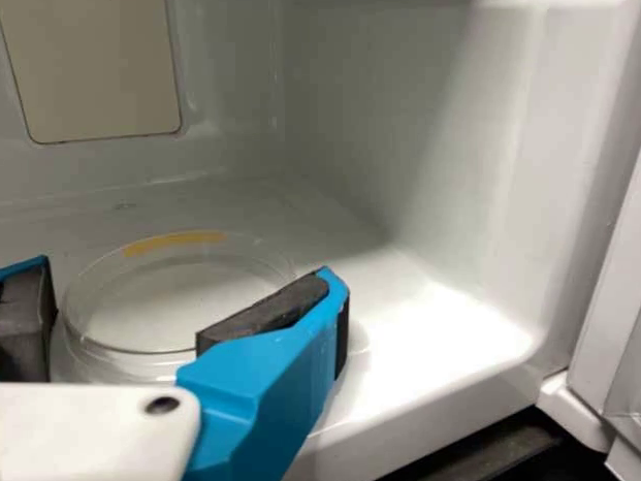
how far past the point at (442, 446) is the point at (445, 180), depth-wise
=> approximately 3.3 cm
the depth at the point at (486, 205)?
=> approximately 22.2 cm
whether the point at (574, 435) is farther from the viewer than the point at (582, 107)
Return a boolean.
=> true
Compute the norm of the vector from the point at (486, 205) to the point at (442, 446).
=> approximately 11.2 cm
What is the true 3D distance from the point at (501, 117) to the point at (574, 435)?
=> approximately 15.1 cm
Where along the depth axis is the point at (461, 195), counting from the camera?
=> approximately 23.6 cm
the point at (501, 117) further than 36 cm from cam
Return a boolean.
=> false
